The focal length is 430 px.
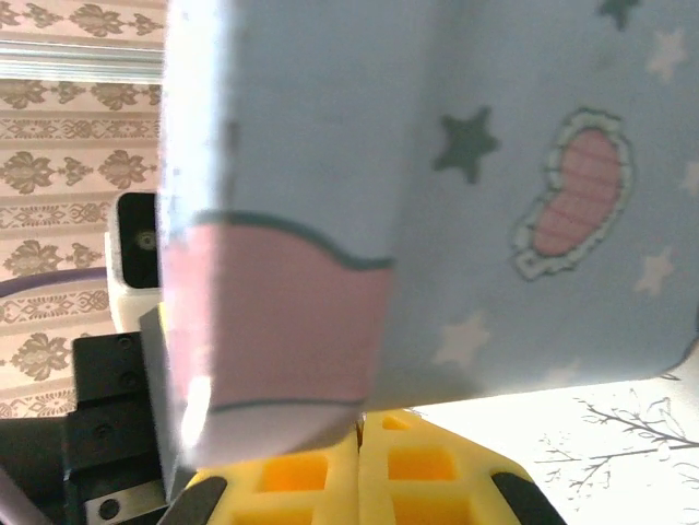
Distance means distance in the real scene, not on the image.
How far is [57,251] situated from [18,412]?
23.8 centimetres

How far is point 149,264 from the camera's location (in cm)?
17.3

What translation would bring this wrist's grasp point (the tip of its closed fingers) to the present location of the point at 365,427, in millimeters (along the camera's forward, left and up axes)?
(-15, -1, 5)

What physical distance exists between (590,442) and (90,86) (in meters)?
0.858

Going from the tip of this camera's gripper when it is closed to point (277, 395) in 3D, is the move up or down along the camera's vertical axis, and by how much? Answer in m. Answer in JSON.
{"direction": "up", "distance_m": 0.020}

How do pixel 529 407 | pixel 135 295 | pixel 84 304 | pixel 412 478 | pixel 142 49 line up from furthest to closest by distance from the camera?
pixel 142 49
pixel 84 304
pixel 135 295
pixel 529 407
pixel 412 478

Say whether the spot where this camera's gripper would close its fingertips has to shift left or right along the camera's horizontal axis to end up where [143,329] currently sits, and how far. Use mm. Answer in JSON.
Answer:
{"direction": "left", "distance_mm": 71}

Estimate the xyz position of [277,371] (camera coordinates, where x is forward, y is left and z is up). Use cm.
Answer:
(4.9, 0.9, -1.3)

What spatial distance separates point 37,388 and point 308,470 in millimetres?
719

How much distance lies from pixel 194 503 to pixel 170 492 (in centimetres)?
7.7

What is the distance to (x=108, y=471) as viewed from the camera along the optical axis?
14.1cm

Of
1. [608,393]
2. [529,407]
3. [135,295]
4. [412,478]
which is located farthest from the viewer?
[135,295]

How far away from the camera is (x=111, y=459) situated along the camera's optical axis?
0.138 meters

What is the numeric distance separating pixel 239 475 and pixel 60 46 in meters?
0.844

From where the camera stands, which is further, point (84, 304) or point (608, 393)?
point (84, 304)

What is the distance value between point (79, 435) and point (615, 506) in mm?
158

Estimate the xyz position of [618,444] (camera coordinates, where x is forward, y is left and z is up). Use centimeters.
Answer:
(10.0, -6.3, -4.3)

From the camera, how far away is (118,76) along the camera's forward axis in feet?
2.368

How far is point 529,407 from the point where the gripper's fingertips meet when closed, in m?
0.061

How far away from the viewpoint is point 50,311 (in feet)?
2.088

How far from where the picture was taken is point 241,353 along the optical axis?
47 mm

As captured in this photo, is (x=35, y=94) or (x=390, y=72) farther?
(x=35, y=94)

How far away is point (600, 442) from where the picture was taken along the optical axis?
105 mm

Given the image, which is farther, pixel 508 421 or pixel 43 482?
pixel 43 482

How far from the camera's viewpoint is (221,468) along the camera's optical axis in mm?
65

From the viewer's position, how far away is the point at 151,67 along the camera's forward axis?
0.731m

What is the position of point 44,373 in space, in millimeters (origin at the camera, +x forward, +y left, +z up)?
(619, 453, -163)
